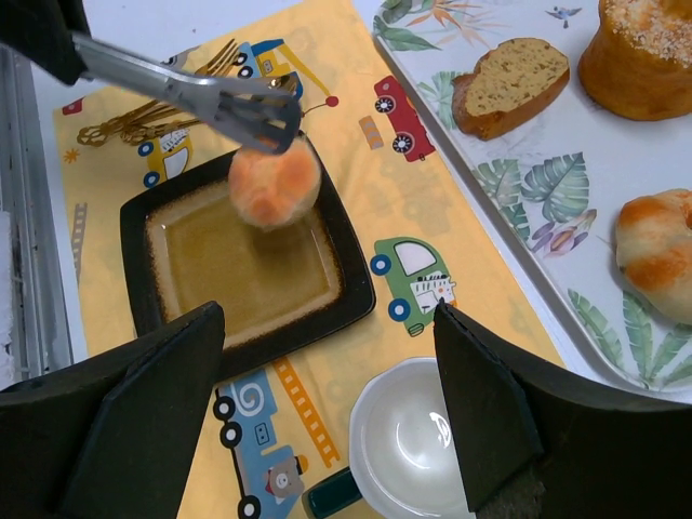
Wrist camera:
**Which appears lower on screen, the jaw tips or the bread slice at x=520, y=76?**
The jaw tips are lower in the shot.

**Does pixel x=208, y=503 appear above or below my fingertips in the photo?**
Pixel x=208, y=503 appears below the fingertips in the photo.

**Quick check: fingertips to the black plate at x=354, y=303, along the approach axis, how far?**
Moving straight along its axis, the tool tip reaches the level of the black plate after 10.6 cm.

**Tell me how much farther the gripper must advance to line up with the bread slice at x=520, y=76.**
The forward offset of the bread slice at x=520, y=76 from the gripper's fingertips along the gripper's axis is 28.8 cm.

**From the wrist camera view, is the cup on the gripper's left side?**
no

